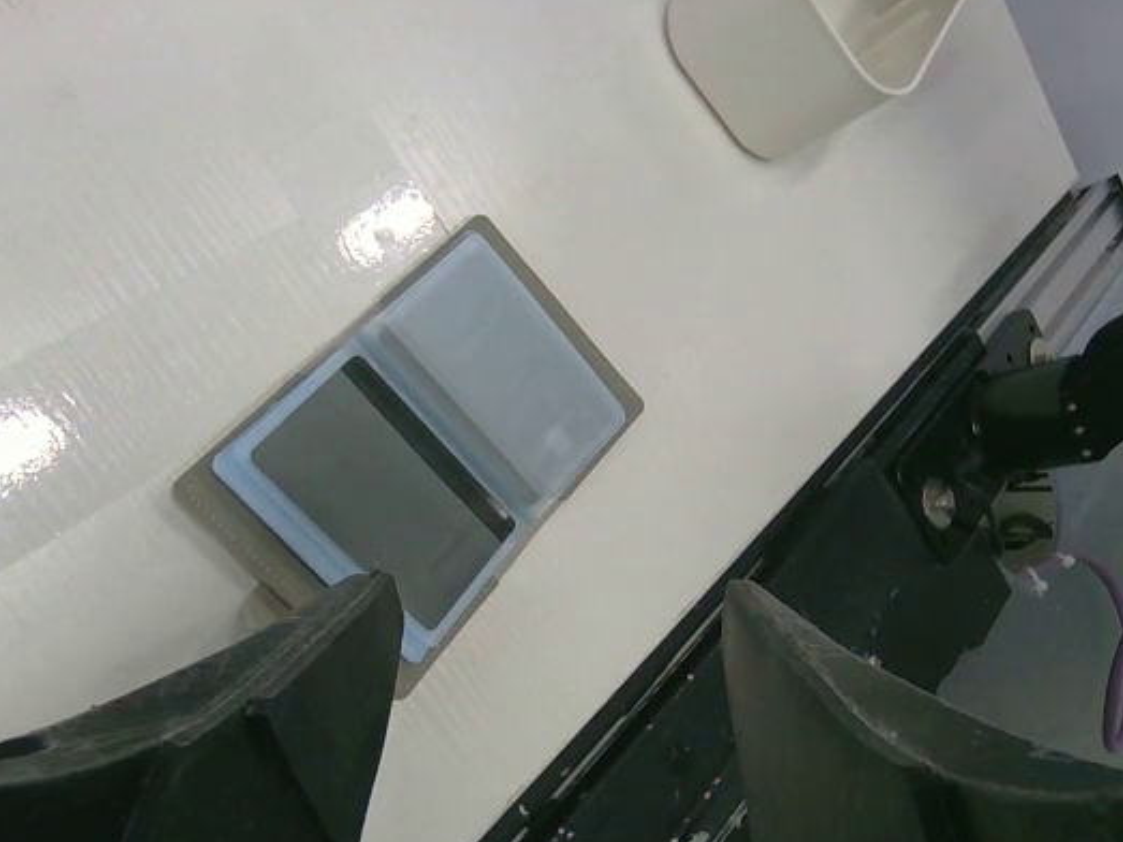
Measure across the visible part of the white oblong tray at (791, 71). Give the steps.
True size ≈ 11.3 cm
Edges: (681, 67), (928, 67)
Size in pixels = 928 - 681 = 247 px
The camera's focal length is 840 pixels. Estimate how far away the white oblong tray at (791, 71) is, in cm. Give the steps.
Distance = focal length * true size / size in pixels = 840 * 11.3 / 247 = 38.4 cm
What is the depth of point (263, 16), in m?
0.292
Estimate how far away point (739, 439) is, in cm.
39.9
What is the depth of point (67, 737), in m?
0.077
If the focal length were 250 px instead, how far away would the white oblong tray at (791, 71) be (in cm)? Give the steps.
Distance = focal length * true size / size in pixels = 250 * 11.3 / 247 = 11.4 cm
